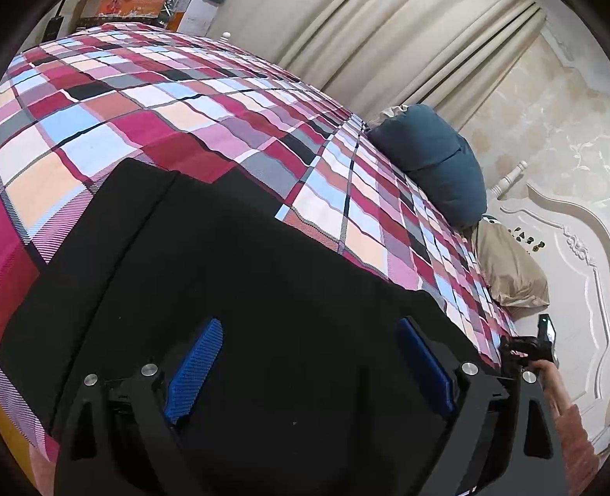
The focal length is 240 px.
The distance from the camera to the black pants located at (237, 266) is 14.0 cm.
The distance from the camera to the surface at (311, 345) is 13.7 cm.
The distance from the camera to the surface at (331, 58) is 113.9 cm.
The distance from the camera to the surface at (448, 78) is 102.4 cm.
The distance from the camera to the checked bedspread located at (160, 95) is 22.5 cm.
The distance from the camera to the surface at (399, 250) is 33.9 cm.
